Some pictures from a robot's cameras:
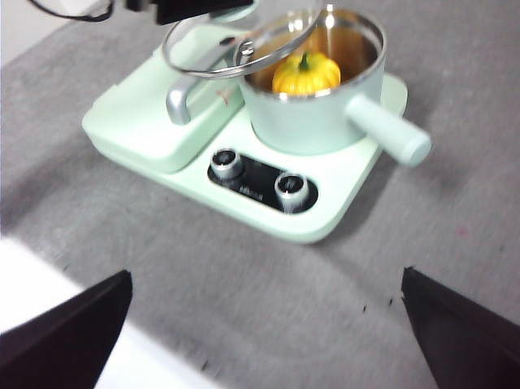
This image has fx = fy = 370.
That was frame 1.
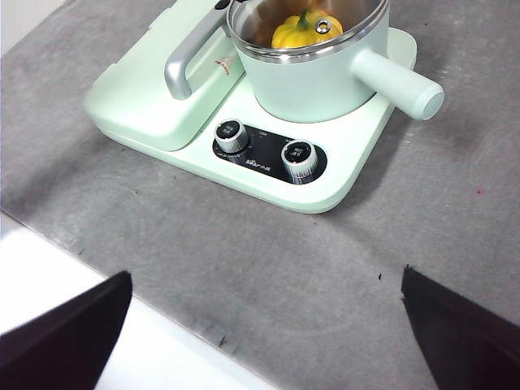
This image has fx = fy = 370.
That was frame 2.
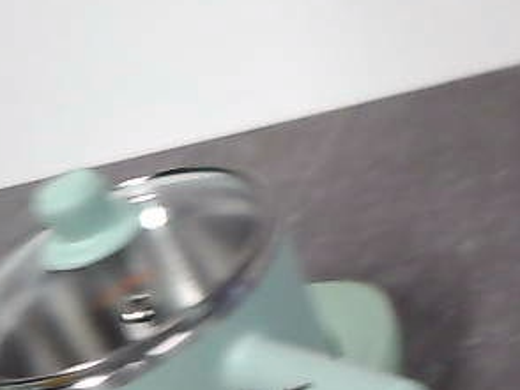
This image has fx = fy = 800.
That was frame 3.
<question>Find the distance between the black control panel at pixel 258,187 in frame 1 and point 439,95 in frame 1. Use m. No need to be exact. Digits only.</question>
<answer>0.29</answer>
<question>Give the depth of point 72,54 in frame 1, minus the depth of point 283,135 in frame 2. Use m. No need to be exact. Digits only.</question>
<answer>0.36</answer>
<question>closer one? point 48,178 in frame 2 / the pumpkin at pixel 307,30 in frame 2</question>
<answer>pumpkin at pixel 307,30 in frame 2</answer>
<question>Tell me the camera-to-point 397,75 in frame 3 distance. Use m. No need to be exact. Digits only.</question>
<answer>0.76</answer>
